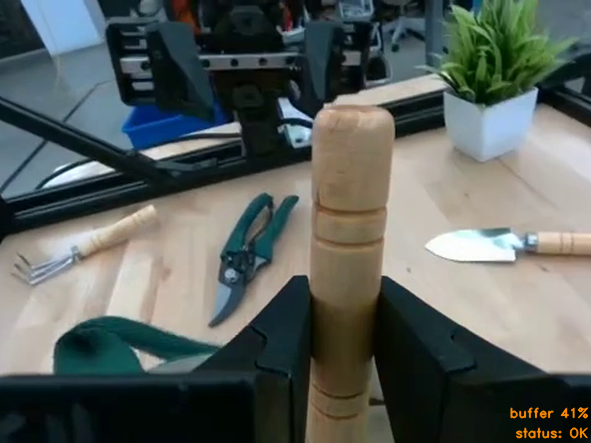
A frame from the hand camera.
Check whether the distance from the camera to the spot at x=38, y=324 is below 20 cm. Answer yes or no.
No.

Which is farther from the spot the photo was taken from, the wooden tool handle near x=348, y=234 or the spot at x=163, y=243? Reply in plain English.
The farther one is the spot at x=163, y=243.

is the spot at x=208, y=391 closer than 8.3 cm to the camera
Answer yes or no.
Yes.

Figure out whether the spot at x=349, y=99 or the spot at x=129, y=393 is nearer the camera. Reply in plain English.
That would be the spot at x=129, y=393.

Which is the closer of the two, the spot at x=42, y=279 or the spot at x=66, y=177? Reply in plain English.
The spot at x=42, y=279 is nearer the lens.

